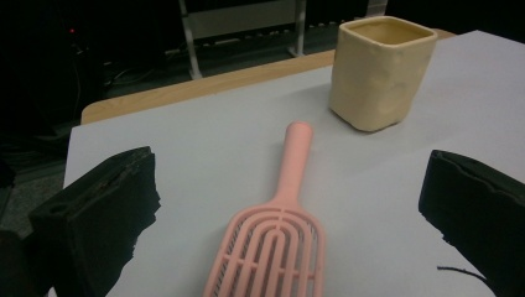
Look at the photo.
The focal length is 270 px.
**If this photo were rotated 180 degrees, which side would the cup be on, left or right?**
left

**If you walked around to the far side and faced the camera, would the pink handle be on your right or left relative to the cup?**
right

